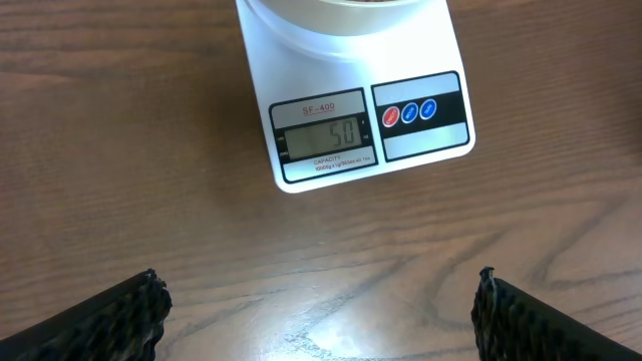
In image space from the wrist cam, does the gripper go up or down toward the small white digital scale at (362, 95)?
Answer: up
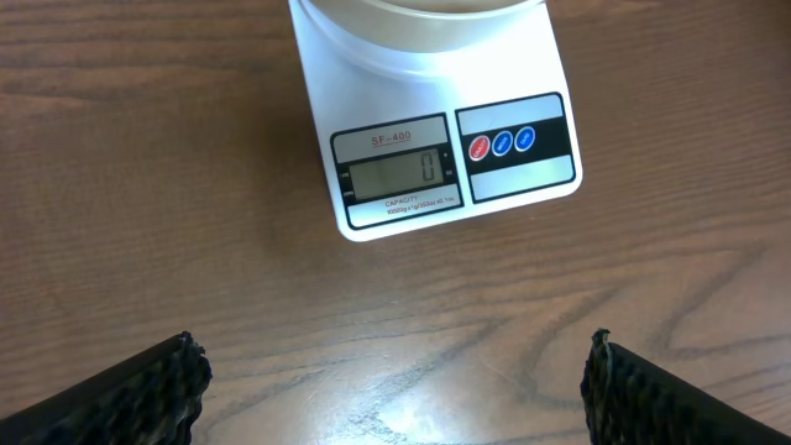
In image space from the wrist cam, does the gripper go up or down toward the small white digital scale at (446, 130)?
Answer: up
